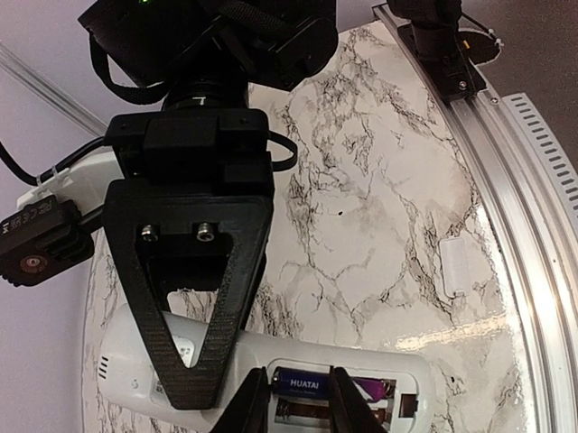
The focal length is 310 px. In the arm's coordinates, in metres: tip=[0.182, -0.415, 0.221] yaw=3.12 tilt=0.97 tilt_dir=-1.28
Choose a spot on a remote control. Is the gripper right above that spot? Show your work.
Remote control: pixel (298, 353)
Going straight down, the gripper lands at: (306, 380)
Error right in the picture ≈ -0.004 m
Error up in the picture ≈ 0.011 m
Picture right, in the arm's axes = (cos(yaw), sin(yaw)) = (cos(3.12), sin(3.12)) = (-1.000, 0.022)
Picture up, in the arm's axes = (-sin(yaw), cos(yaw)) = (-0.022, -1.000)
Move = error right · picture right + error up · picture up = -0.004 · (-1.000, 0.022) + 0.011 · (-0.022, -1.000) = (0.004, -0.011) m
Goal = tip + move = (0.182, -0.415) + (0.004, -0.011) = (0.186, -0.426) m
Length of the move = √(0.004² + (-0.011)²) = 0.012 m
Lined up (within 0.02 m)? 0.012 < 0.02, so yes
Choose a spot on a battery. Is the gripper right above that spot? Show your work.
Battery: pixel (302, 385)
Going straight down, the gripper lands at: (306, 380)
Error right in the picture ≈ -0.001 m
Error up in the picture ≈ -0.002 m
Picture right, in the arm's axes = (cos(yaw), sin(yaw)) = (cos(3.12), sin(3.12)) = (-1.000, 0.022)
Picture up, in the arm's axes = (-sin(yaw), cos(yaw)) = (-0.022, -1.000)
Move = error right · picture right + error up · picture up = -0.001 · (-1.000, 0.022) + (-0.002) · (-0.022, -1.000) = (0.001, 0.002) m
Goal = tip + move = (0.182, -0.415) + (0.001, 0.002) = (0.183, -0.413) m
Length of the move = √(0.001² + 0.002²) = 0.002 m
Lined up (within 0.02 m)? 0.002 < 0.02, so yes
